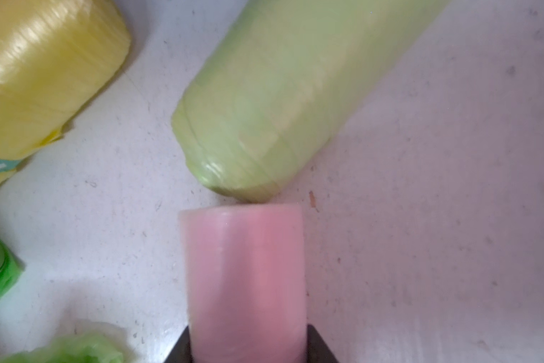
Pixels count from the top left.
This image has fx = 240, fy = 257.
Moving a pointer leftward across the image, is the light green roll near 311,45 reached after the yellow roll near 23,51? No.
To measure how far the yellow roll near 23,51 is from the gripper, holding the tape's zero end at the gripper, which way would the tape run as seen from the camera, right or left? Left.
